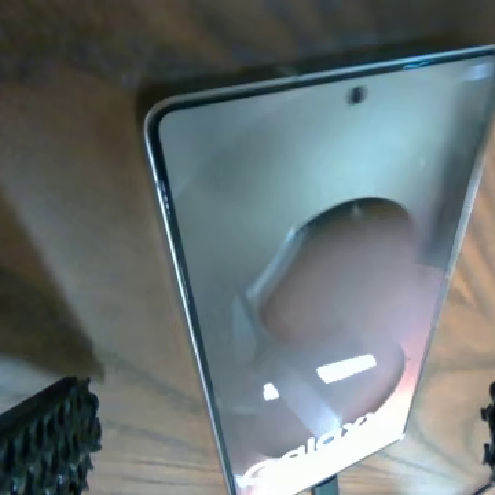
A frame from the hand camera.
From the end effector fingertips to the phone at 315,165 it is 5.1 cm.
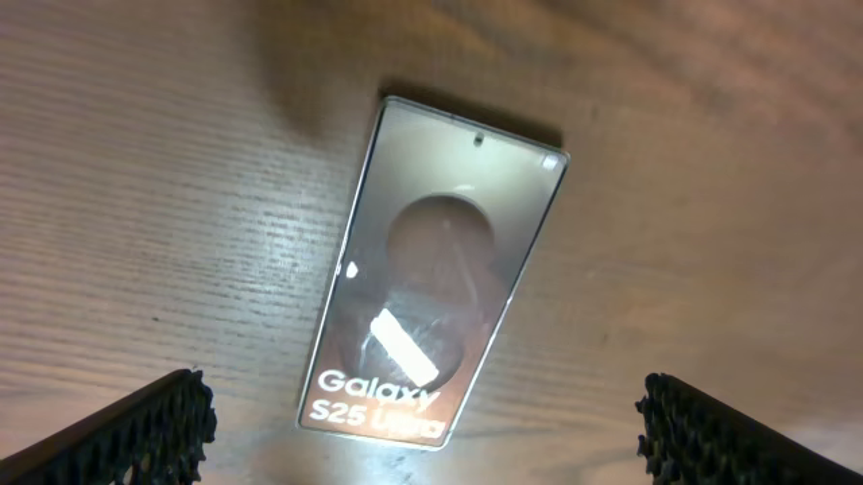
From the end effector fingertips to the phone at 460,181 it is 10.1 cm.
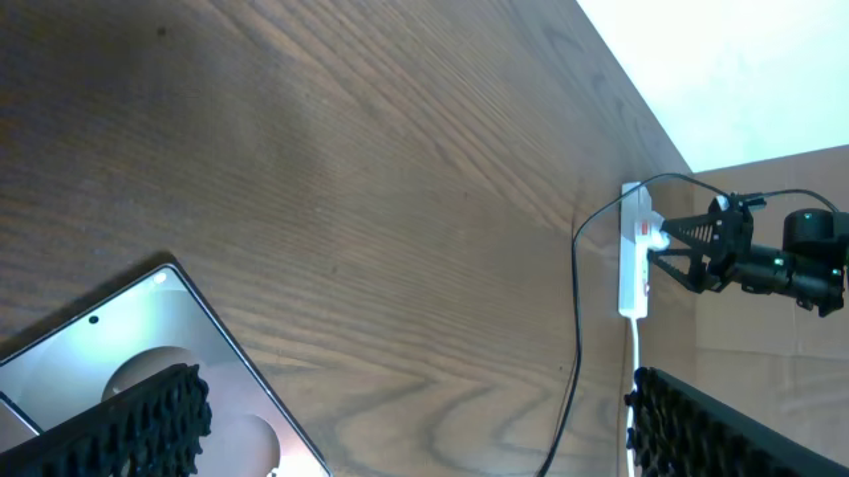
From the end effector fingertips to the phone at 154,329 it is 16.5 cm.
